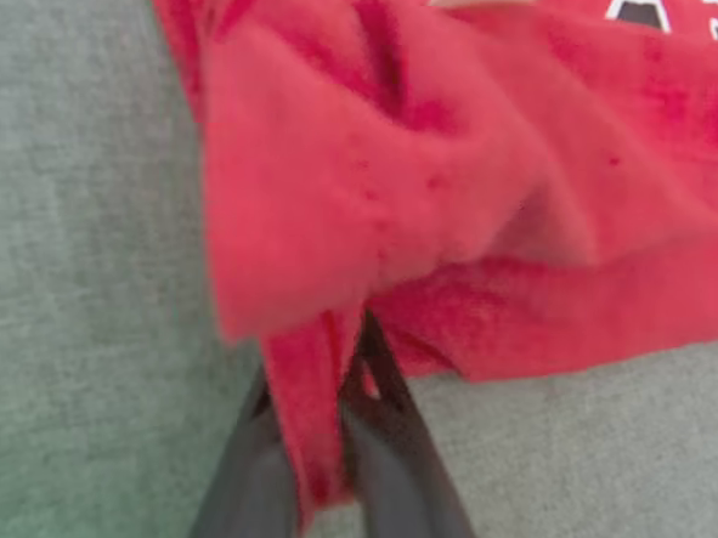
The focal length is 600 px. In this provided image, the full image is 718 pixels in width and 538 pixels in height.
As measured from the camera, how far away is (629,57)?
153 millimetres

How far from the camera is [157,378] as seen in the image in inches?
3.22

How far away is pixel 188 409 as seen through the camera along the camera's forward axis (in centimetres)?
8.3

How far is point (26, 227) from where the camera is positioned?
0.08 metres

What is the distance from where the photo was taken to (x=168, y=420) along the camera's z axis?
0.268ft

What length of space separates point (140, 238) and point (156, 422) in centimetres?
2.5

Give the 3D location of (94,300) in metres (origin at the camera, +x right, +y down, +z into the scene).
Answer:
(-0.035, 0.004, 0.079)

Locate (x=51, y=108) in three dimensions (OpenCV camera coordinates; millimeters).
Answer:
(-42, -22, 79)

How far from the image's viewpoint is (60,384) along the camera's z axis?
0.249ft

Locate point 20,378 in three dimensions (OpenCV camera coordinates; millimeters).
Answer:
(-43, 14, 74)

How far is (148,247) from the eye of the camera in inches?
3.27

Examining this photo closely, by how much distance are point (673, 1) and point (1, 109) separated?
0.17 metres

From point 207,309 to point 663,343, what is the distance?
12.1cm

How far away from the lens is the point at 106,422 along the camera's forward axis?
0.08 m

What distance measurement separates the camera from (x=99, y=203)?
80 millimetres
